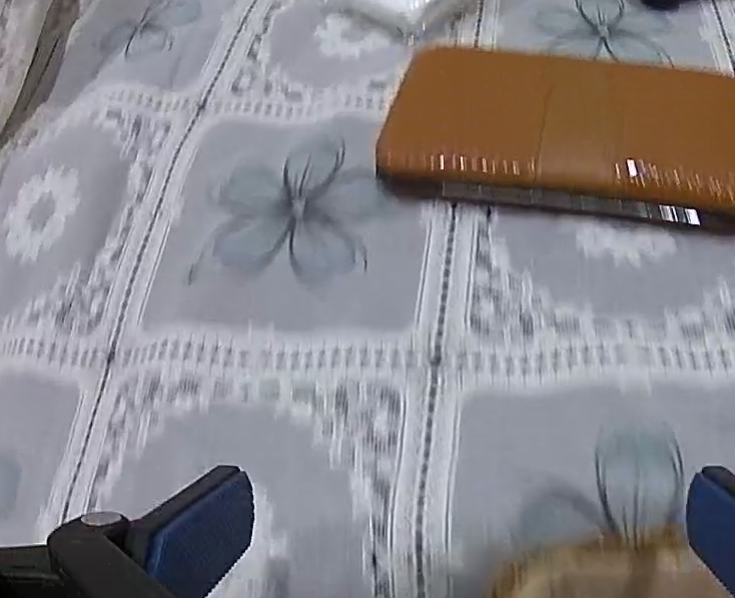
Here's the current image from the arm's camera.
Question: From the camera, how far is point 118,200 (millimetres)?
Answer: Approx. 307 millimetres

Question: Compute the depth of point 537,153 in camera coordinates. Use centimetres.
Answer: Approx. 26.3 centimetres

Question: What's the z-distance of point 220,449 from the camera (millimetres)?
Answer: Approx. 234 millimetres

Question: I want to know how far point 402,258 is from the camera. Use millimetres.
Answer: Approx. 264 millimetres

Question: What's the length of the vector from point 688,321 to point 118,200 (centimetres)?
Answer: Approx. 23.1 centimetres

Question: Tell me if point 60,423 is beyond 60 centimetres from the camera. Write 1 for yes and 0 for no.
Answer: 0

